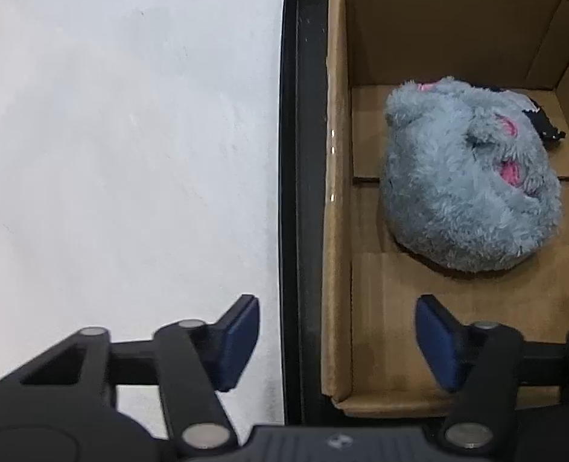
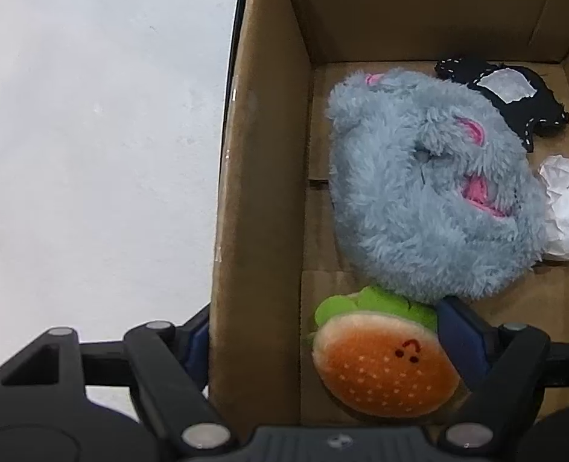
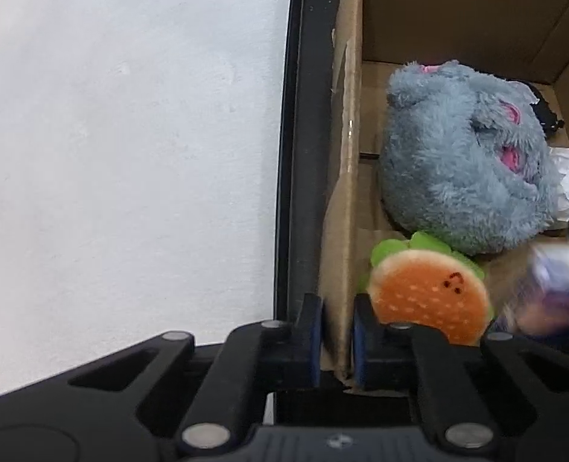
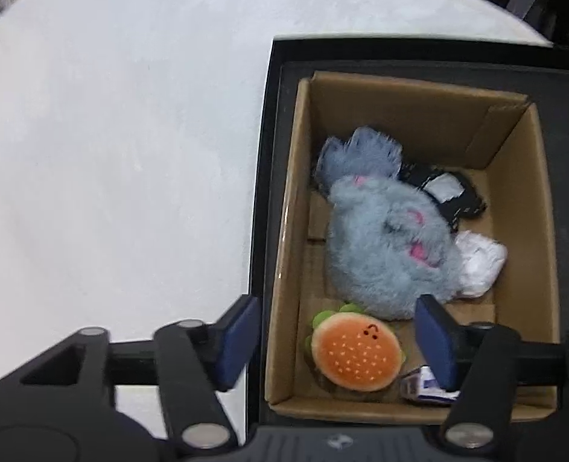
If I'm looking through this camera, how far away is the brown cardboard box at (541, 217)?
about 23.4 centimeters

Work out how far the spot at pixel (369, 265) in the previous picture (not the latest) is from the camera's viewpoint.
about 21.8 centimeters

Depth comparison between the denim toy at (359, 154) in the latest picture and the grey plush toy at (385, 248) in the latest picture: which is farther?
the denim toy

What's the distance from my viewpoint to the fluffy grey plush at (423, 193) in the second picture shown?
about 14.2 centimeters

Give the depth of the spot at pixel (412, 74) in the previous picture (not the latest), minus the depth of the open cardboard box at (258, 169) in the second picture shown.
5.0 centimeters

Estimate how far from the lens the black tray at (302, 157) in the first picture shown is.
about 26.7 centimeters

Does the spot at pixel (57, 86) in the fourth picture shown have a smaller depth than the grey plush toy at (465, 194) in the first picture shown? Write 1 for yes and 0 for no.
0

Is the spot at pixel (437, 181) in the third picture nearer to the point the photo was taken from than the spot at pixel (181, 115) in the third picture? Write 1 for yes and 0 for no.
1

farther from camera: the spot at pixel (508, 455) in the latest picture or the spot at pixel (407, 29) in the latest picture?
the spot at pixel (407, 29) in the latest picture

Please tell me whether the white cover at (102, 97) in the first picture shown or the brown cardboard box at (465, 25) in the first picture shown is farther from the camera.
the white cover

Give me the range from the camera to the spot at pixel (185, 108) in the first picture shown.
about 30.1 centimeters

